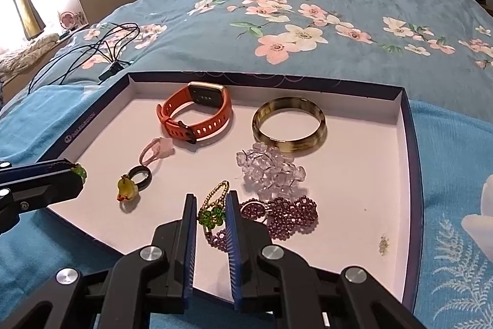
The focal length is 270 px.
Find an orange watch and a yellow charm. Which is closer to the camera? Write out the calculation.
Orange watch: pixel (201, 93), depth: about 26.1 cm
Yellow charm: pixel (127, 187), depth: about 19.9 cm
Compare the depths: 19.9 < 26.1
Closer: yellow charm
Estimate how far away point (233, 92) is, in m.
0.259
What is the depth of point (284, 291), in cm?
6.2
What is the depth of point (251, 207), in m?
0.173
